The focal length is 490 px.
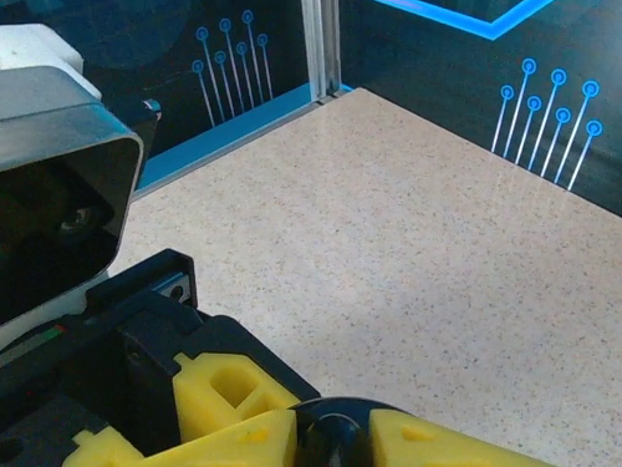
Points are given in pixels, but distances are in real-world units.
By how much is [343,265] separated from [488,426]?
0.21 meters

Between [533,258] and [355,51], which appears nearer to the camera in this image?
[533,258]

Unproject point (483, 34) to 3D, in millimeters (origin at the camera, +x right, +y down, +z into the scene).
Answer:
(205, -236, 579)

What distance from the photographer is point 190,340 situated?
12.7 cm

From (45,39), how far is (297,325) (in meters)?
0.39

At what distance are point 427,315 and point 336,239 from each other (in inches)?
5.49

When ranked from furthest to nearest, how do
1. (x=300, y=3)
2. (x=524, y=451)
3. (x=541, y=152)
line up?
(x=300, y=3) → (x=541, y=152) → (x=524, y=451)

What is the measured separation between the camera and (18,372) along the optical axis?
110 millimetres

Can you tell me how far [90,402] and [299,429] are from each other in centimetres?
6.7

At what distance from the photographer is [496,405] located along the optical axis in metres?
0.40

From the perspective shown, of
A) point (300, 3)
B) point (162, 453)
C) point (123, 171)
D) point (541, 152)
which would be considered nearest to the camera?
point (162, 453)

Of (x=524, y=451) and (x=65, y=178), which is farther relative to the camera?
(x=524, y=451)

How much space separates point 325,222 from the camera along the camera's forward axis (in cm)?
57.5

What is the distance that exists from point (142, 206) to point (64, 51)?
20.93 inches

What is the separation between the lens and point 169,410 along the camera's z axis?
4.84 inches

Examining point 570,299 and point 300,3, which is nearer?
point 570,299

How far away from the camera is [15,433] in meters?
0.10

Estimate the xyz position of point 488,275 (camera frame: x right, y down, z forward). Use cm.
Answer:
(18.4, 4.4, 49.8)

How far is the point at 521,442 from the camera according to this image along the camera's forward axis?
14.73 inches

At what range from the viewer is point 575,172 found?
56.5 cm

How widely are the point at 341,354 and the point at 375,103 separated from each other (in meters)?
0.44

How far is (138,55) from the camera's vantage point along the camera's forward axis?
631mm

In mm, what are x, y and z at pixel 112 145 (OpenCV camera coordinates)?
(-35, -15, 87)
